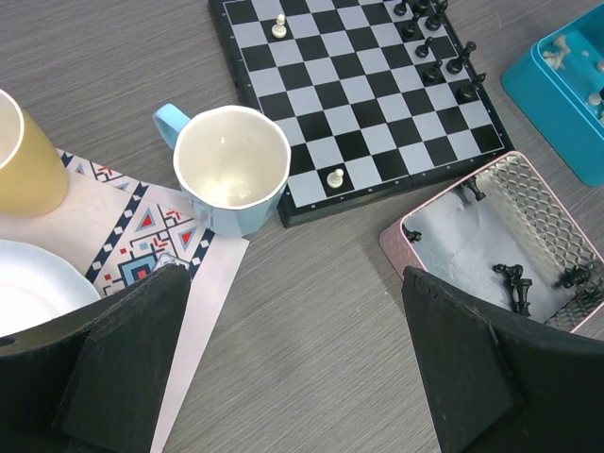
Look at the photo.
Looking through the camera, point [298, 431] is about 324 mm away.
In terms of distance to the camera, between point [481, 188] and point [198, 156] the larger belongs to point [481, 188].
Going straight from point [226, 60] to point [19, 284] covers 297 mm.
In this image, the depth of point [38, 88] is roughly 369 mm.
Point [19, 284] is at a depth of 295 mm.
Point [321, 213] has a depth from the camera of 370 mm.
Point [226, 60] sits 412 mm from the camera.
